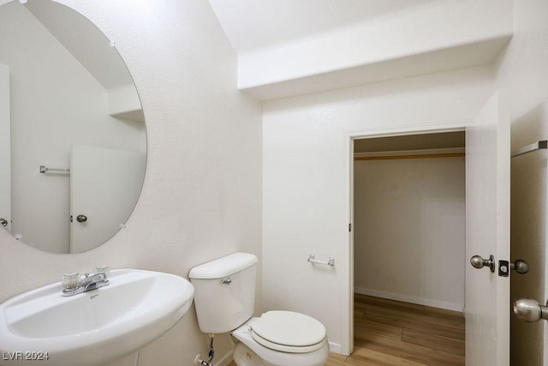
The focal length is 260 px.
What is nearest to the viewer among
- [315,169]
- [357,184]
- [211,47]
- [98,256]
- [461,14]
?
[98,256]

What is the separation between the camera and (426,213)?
2.98m

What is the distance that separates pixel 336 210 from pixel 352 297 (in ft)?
2.35

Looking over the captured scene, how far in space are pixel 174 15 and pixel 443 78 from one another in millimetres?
1775

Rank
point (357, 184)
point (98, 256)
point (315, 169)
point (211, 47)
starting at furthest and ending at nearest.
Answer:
point (357, 184) > point (315, 169) > point (211, 47) > point (98, 256)

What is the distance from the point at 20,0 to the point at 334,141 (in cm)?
183

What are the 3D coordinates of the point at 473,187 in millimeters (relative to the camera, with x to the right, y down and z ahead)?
(1156, 25, 1529)

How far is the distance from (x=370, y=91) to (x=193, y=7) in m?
1.35

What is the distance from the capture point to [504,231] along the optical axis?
107cm

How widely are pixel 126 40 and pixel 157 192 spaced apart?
75cm

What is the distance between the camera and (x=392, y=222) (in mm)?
3146

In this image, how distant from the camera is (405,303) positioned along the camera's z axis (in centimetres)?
303

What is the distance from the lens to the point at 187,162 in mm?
1587

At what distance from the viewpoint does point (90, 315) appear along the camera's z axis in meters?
0.97

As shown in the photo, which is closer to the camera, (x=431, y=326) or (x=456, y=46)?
(x=456, y=46)

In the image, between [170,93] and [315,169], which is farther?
[315,169]

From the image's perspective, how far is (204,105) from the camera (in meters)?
1.73

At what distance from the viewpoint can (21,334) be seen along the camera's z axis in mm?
747

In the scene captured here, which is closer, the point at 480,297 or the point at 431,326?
the point at 480,297

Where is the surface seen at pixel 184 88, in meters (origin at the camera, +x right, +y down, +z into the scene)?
(-0.54, -0.57, 1.58)

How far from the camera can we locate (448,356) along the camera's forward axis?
204cm

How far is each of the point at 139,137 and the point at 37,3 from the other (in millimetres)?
596

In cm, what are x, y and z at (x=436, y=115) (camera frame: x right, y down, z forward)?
(111, -46, 181)
